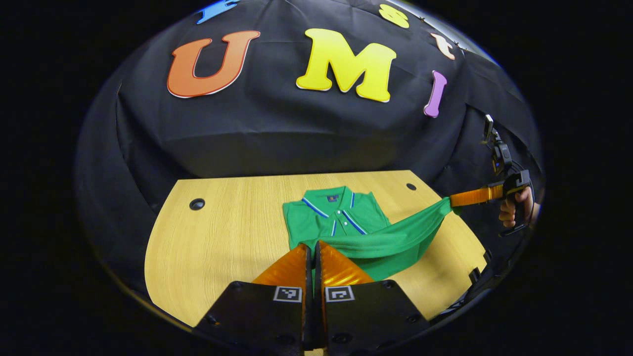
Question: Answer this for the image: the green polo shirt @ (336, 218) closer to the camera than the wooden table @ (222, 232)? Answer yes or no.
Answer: no

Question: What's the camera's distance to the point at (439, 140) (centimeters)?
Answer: 64.8 centimeters

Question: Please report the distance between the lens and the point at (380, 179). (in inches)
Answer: 24.4 inches

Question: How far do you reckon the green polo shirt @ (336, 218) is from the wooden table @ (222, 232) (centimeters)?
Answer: 29.6 centimeters

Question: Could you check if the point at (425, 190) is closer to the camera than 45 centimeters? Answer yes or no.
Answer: no

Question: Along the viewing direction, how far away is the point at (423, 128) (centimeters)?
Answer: 57.3 centimeters

